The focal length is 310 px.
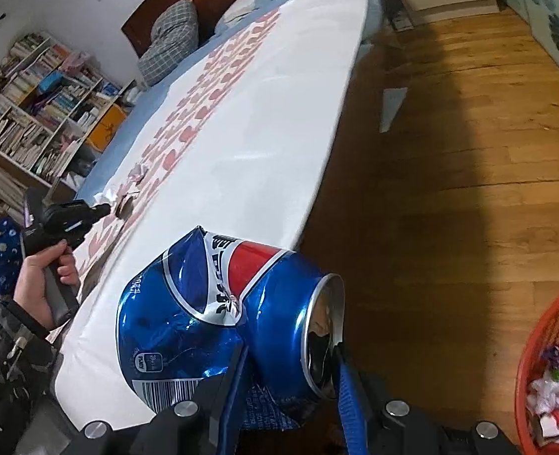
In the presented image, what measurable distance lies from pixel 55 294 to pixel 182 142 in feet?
1.147

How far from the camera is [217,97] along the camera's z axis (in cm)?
59.8

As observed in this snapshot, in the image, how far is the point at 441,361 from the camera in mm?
493

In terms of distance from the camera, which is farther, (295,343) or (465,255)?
(465,255)

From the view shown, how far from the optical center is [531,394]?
299 mm

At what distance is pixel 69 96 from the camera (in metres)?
2.095

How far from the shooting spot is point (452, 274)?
1.893 feet

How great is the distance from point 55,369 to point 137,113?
1.614 metres

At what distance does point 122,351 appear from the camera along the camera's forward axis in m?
0.114

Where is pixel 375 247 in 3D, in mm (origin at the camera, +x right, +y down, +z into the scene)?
(237, 46, 735)

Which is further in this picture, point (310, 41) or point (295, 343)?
point (310, 41)

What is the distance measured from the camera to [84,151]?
2031mm

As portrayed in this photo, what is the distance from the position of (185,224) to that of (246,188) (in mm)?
64

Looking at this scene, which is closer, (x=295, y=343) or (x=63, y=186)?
(x=295, y=343)

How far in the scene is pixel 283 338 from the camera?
0.336ft

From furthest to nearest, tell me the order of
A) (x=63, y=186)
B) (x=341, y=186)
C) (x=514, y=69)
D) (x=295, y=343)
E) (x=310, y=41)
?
1. (x=63, y=186)
2. (x=514, y=69)
3. (x=310, y=41)
4. (x=341, y=186)
5. (x=295, y=343)

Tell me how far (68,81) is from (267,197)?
9.777ft

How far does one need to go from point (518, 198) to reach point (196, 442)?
0.774 metres

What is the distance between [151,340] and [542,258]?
0.692 meters

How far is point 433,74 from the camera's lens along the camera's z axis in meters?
0.965

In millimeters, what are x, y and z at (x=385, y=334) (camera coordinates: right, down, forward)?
(227, 224, 599)

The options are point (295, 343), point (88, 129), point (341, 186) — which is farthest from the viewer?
point (88, 129)

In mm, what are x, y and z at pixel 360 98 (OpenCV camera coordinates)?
(105, -176, 376)
